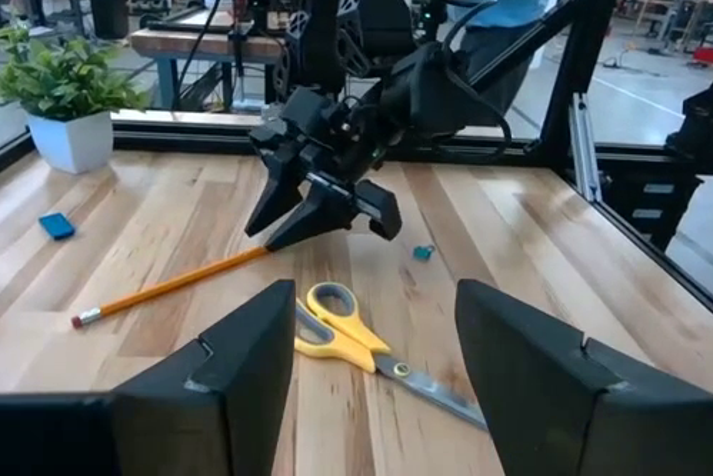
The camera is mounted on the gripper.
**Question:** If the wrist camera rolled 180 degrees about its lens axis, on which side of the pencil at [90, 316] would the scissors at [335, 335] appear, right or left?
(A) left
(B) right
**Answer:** (A) left

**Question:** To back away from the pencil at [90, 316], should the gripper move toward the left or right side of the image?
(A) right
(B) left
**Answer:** (A) right

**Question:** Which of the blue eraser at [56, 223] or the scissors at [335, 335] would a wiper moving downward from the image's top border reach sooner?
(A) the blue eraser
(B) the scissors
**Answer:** (A) the blue eraser

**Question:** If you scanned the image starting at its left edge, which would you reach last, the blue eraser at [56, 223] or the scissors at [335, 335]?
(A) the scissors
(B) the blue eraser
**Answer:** (A) the scissors

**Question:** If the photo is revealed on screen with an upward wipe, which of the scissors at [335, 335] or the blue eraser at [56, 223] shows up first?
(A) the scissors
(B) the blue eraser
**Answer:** (A) the scissors

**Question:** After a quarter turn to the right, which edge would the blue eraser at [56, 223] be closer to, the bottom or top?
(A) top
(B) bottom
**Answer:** (A) top

